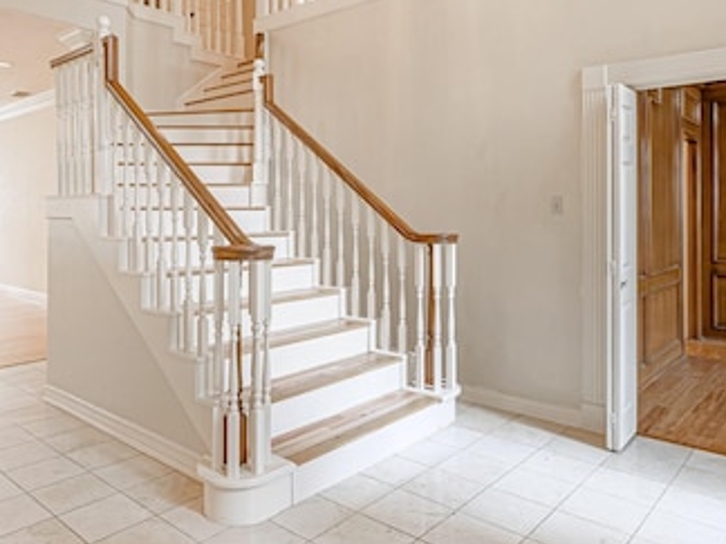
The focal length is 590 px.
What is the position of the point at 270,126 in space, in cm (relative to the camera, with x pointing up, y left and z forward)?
(114, 74, 444)

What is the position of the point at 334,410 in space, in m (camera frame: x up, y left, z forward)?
(-0.75, 0.18, 3.38)

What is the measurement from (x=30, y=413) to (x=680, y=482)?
3.79 m

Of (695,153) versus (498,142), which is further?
(695,153)

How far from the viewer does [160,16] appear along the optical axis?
551 centimetres

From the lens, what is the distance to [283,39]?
16.9ft

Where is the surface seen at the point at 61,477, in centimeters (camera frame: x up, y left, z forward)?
(-102, 152, 295)

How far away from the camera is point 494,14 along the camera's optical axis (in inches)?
156

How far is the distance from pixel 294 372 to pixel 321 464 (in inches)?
25.8

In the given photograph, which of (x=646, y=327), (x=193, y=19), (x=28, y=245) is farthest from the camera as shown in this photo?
(x=28, y=245)

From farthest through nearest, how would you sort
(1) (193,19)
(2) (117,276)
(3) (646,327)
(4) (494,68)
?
(1) (193,19)
(3) (646,327)
(4) (494,68)
(2) (117,276)

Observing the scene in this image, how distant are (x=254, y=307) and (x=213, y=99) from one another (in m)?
3.84

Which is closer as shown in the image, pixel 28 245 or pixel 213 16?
pixel 213 16

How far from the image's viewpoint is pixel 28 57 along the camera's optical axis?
223 inches

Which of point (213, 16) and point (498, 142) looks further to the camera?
point (213, 16)

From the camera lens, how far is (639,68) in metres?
3.43

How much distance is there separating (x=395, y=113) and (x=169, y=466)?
9.59ft

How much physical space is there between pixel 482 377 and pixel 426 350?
583 mm

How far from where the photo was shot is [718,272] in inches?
255

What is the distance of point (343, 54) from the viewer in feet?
15.6

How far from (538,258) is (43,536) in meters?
3.10

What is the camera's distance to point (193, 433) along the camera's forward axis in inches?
118

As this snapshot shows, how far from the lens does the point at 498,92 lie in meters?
4.00
